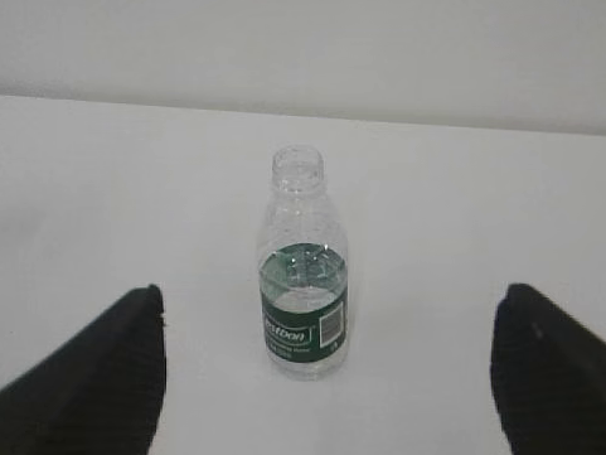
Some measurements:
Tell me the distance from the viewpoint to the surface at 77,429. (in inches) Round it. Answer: 3 in, roughly.
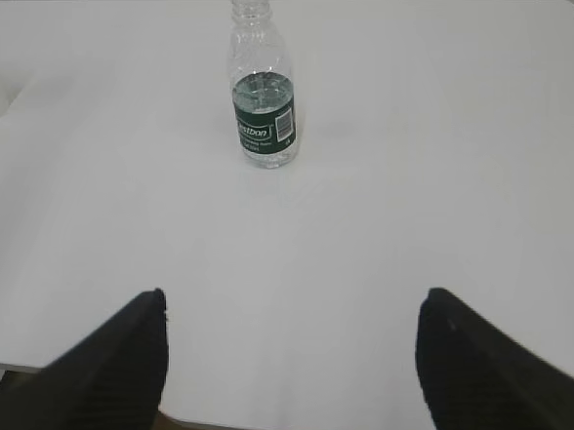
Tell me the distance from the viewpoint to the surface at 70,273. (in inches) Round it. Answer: 17 in, roughly.
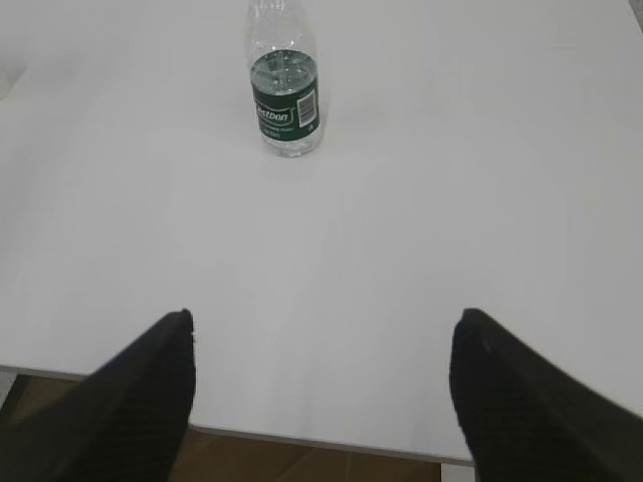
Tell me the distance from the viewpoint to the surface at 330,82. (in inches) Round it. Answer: 21 in, roughly.
